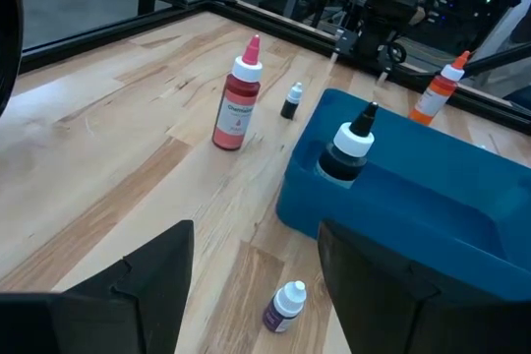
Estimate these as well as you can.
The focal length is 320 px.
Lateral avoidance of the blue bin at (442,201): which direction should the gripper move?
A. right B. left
B. left
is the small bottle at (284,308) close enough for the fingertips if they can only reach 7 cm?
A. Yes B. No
B. No
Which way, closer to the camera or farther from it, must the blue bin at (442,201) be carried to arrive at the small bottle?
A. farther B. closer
B. closer
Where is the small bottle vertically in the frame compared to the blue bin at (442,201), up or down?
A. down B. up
A. down
